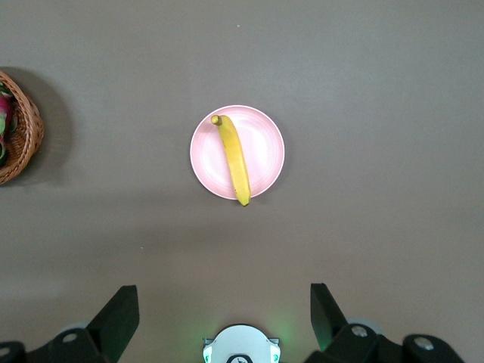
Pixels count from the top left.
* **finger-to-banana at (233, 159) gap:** 44 centimetres
